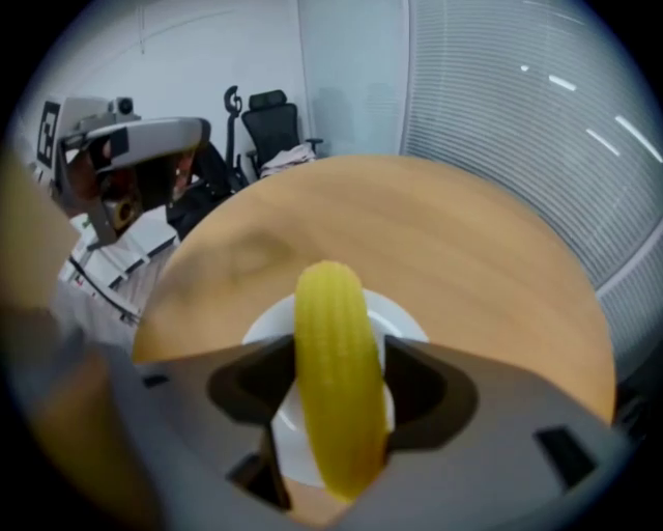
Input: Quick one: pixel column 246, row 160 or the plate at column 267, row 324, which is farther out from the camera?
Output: Pixel column 246, row 160, I'd say.
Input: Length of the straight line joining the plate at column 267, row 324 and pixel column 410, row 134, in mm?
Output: Somewhere around 931 mm.
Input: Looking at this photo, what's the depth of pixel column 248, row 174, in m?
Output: I'd estimate 1.268 m.
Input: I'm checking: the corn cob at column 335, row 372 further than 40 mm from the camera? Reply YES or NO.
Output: YES.
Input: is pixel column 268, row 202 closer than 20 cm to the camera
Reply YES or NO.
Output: NO.
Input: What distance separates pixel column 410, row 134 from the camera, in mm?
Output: Looks like 595 mm.
